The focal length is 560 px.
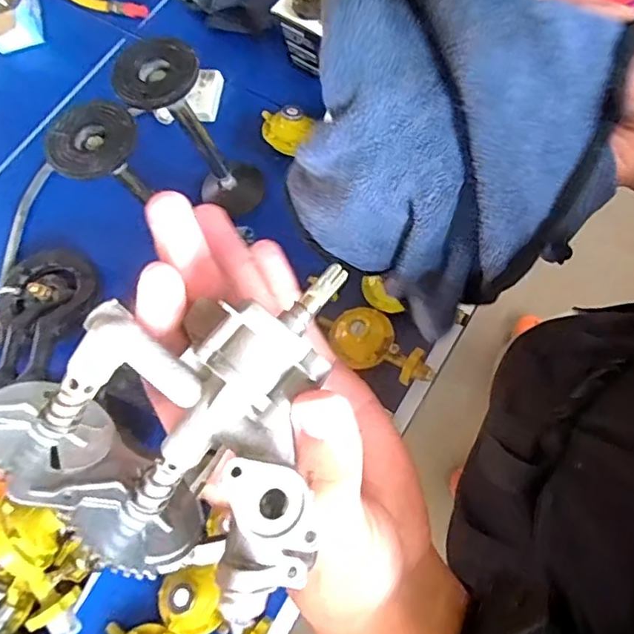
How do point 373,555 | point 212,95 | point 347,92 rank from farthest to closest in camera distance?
point 212,95, point 373,555, point 347,92

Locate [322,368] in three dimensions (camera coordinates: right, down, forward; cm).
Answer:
(0.3, 1.6, 18.0)

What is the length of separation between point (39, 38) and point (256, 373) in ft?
3.755

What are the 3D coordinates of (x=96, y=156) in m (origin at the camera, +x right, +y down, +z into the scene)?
(-0.225, -0.169, 0.615)

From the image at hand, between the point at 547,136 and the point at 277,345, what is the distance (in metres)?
0.108

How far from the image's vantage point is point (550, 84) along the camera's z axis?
0.526 ft

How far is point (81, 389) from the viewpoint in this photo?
192 mm

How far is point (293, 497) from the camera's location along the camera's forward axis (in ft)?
0.555

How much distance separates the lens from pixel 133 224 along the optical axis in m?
0.978

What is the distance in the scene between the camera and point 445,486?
1.398 meters

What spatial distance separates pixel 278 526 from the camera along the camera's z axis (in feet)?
0.549

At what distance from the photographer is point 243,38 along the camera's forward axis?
0.999m

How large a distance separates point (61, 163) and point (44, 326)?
262 mm

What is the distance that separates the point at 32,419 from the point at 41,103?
3.371 ft

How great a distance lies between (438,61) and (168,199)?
0.107m

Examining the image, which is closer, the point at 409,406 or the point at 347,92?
the point at 347,92

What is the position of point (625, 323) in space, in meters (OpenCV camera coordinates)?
(0.288, 0.008, 0.489)

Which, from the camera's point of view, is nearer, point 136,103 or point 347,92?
point 347,92

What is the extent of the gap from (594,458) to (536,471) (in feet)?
0.219

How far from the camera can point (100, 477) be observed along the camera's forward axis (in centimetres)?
19.6

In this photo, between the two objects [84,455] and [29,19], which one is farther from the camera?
[29,19]

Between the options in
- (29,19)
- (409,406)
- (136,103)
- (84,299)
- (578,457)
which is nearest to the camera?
(578,457)

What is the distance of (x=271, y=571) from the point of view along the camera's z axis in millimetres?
173
